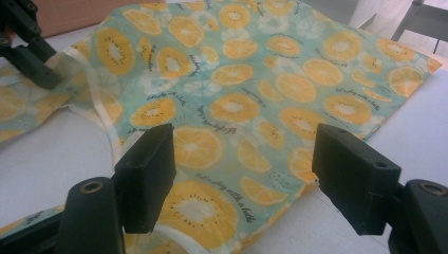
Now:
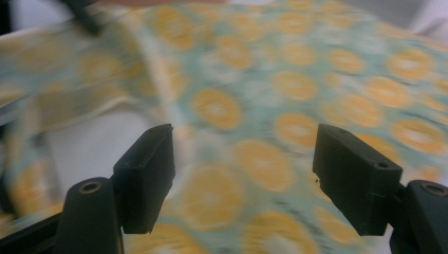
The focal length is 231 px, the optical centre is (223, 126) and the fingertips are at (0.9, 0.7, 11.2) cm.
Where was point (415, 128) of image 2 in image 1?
[346, 103]
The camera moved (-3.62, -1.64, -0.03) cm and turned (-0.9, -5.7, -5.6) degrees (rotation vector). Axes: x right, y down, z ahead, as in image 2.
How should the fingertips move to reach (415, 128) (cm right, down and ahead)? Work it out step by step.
In image 1: (346, 103)
Lens distortion: small
Corrected for the turn = (346, 103) rotated by (0.9, 5.7, 5.6) degrees = (379, 112)
Parallax in x = 379 - 415 = -36 px
Pixels from centre = 379 - 223 = 156 px
Depth = (focal length × move right - pixels from centre × move ahead) / parallax = (231 × (-3.62) - 156 × (-0.03)) / (-36) = (-836.22 - (-4.68)) / (-36) = -831.54 / (-36) = 23.1 cm
Right of the camera ≈ 19.5 cm
Down from the camera ≈ 0.2 cm
Offset = (right, down, depth) - fingertips = (19.5, 0.2, 23.1) - (0.9, 0.7, 11.2) = (18.6, -0.5, 11.9) cm
Between the fingers? no
